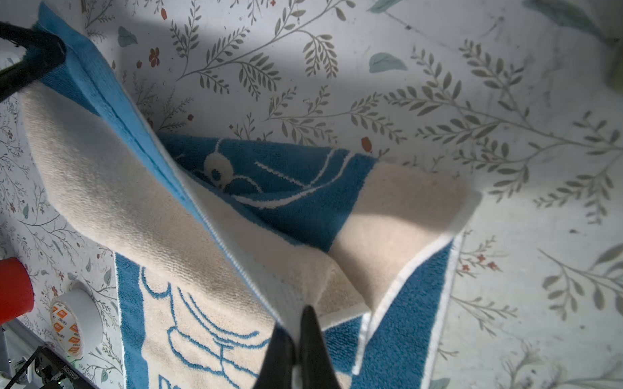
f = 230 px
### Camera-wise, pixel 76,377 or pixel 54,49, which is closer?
Pixel 54,49.

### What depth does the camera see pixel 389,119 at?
Roughly 149 millimetres.

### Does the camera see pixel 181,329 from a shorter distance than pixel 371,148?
No.

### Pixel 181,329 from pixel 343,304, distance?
Roughly 224 millimetres.

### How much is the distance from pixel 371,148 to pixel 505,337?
Roughly 137 millimetres.

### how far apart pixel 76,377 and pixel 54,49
Roughly 502 millimetres.

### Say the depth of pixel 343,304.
Roughly 137 millimetres.

